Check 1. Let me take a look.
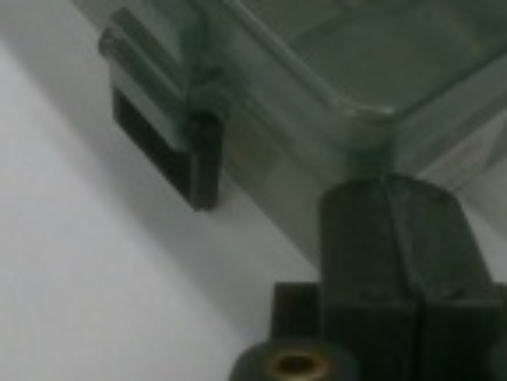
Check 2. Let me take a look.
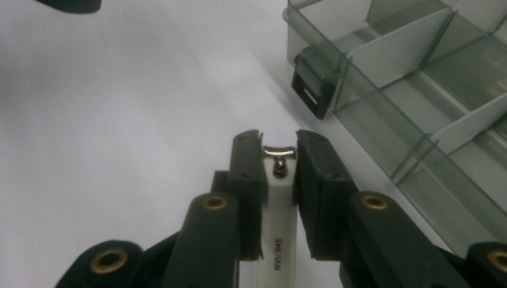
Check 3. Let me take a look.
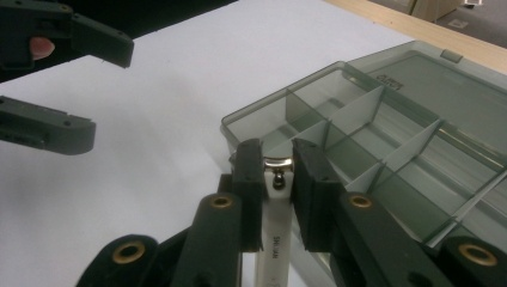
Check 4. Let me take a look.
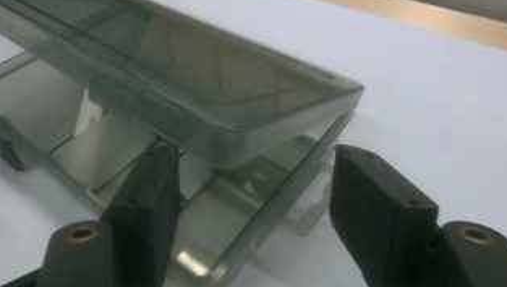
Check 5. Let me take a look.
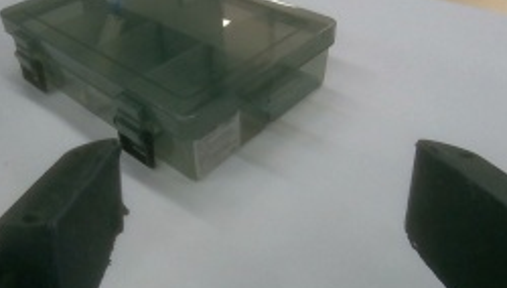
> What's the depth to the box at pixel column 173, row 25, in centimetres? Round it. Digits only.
30
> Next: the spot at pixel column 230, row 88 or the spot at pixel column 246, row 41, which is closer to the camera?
spot at pixel column 230, row 88
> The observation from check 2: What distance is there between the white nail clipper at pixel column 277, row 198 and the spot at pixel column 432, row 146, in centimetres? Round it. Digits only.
6
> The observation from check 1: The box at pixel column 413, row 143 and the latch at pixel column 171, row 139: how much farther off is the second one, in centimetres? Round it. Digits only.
4
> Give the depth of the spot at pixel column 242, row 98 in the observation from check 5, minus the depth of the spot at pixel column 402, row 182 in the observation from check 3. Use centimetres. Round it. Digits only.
8
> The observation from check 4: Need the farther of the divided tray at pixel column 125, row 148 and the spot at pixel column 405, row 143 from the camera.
spot at pixel column 405, row 143
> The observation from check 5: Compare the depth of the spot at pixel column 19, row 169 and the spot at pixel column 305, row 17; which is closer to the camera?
spot at pixel column 19, row 169
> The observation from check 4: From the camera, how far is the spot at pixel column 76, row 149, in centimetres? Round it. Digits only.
17
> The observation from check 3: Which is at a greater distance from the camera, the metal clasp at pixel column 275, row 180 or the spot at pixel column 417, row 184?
spot at pixel column 417, row 184
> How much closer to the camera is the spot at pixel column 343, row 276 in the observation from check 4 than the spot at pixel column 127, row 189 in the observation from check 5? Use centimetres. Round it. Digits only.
6
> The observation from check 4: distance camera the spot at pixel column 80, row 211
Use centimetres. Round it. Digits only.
19
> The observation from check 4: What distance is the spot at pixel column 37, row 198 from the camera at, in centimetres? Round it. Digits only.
19
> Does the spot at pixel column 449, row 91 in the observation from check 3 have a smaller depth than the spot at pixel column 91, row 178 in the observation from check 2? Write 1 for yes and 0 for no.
0
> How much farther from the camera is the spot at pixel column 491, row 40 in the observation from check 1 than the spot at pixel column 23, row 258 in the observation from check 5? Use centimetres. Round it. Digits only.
4
